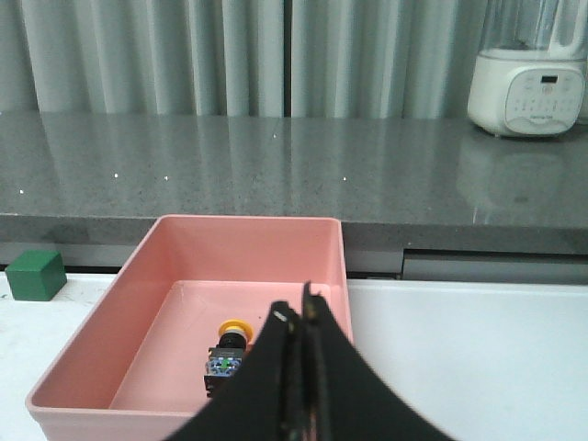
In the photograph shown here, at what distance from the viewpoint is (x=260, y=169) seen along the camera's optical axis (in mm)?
808

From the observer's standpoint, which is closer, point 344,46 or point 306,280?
point 306,280

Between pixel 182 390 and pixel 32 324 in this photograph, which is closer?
pixel 182 390

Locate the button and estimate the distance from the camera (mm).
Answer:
(228, 351), 463 mm

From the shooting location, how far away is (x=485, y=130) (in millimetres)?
1054

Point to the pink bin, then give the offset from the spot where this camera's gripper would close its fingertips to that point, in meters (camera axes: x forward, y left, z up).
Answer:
(139, 266), offset (0.401, 0.176, -0.033)

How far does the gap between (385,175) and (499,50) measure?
0.42 m

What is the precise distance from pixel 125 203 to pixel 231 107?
1.966ft

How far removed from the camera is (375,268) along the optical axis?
658 mm

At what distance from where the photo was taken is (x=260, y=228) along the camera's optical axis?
59.9cm

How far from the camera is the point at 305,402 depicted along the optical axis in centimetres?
10.0

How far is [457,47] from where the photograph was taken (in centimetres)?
111.7

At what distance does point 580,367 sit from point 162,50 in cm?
106.4

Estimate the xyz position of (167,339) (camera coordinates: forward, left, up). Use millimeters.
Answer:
(530, 144, -151)

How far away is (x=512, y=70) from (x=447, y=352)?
25.56 inches

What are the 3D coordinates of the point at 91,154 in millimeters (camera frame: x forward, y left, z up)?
(867, 380, 105)

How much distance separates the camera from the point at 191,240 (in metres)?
0.61

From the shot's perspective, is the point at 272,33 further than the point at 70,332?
Yes

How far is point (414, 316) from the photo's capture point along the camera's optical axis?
1.891ft

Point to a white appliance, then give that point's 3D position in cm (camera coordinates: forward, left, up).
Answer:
(525, 83), at (90.7, -46.7, 25.2)
